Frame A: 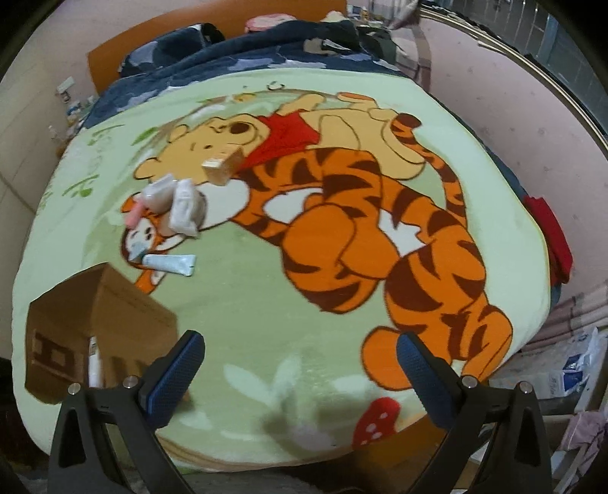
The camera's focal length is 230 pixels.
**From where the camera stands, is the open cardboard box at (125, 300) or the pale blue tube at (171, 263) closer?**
The open cardboard box.

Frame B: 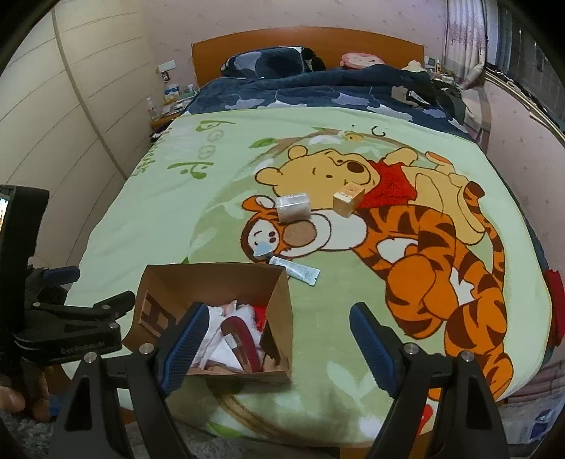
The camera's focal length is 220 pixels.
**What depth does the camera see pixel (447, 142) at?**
67.4 centimetres.

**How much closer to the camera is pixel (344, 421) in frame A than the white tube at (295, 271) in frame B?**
16.6 centimetres.

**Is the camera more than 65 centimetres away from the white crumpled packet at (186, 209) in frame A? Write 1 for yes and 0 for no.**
0

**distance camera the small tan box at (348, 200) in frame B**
45.7 centimetres.

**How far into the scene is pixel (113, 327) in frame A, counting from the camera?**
17.9 centimetres.

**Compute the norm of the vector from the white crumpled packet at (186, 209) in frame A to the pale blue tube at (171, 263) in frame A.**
9.2 centimetres.

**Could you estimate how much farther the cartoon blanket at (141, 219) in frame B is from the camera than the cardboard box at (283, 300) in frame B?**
28.1 centimetres.

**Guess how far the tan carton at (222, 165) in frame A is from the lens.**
38.5 centimetres.

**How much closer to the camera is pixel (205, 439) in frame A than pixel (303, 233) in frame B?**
25.0 centimetres.

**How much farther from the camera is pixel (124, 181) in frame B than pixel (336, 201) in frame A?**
80.5 centimetres.

